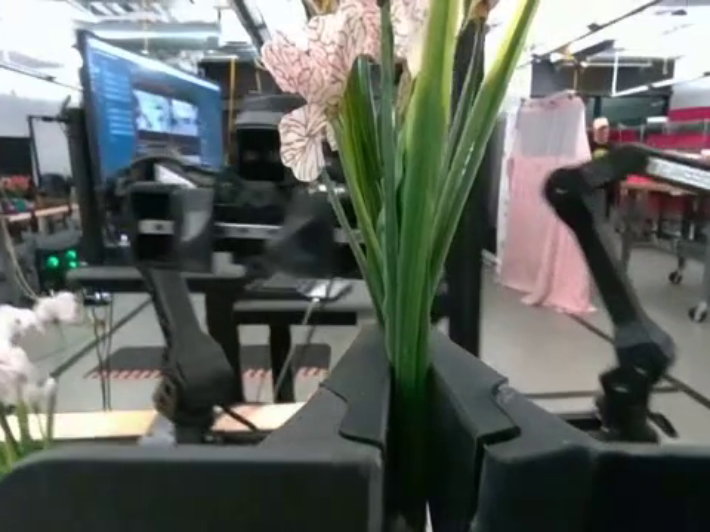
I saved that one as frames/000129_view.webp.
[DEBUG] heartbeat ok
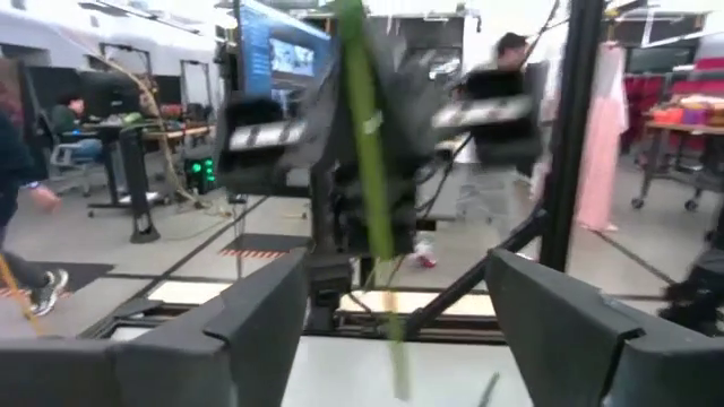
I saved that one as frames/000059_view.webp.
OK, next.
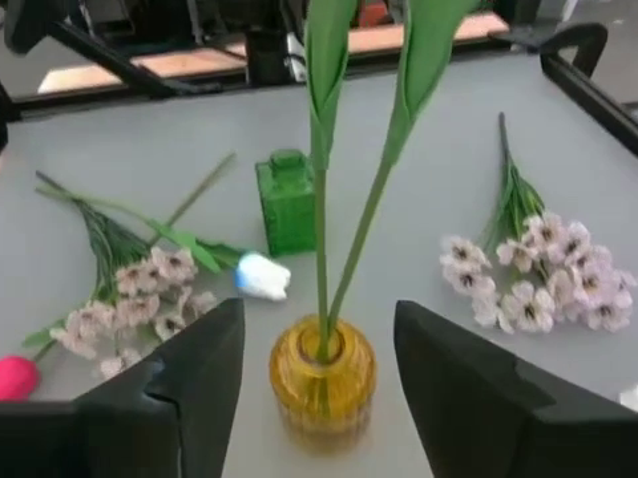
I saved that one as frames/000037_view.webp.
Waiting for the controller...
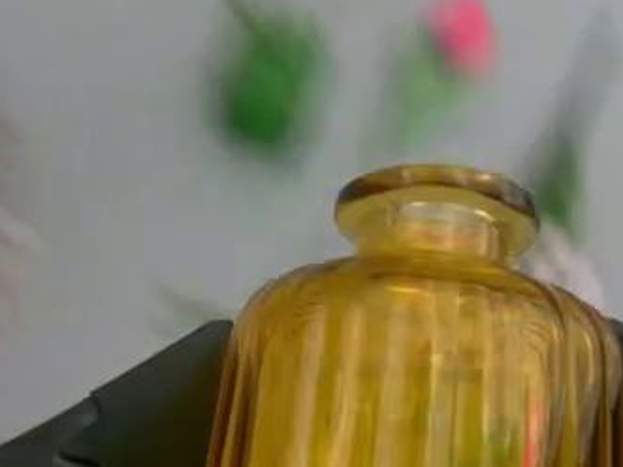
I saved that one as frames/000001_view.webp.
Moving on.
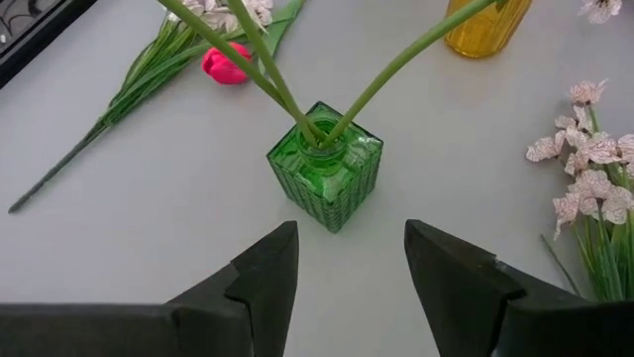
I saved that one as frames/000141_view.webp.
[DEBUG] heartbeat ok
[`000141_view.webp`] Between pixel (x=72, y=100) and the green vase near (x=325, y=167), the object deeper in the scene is pixel (x=72, y=100).
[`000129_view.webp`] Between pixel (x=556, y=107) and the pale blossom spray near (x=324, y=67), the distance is 4.49 m.
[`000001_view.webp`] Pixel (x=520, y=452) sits 0.07 m from the camera.
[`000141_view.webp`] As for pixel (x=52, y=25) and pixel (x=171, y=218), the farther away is pixel (x=52, y=25).
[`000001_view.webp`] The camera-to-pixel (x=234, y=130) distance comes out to 0.37 m.
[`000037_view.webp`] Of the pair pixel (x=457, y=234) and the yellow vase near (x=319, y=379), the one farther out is pixel (x=457, y=234).
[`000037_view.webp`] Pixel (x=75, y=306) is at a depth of 0.35 m.
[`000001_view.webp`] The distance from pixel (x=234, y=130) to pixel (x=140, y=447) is 0.31 m.
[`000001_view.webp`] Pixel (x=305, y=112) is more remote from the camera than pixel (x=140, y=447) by 0.32 m.
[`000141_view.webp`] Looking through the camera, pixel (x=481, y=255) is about 0.08 m away.
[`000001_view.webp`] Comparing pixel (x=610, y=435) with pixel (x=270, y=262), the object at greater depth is pixel (x=270, y=262).
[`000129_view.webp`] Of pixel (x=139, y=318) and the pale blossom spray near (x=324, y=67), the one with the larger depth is pixel (x=139, y=318).
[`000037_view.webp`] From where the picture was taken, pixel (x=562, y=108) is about 0.53 m away.
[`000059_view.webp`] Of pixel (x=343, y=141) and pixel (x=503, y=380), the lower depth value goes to pixel (x=343, y=141).
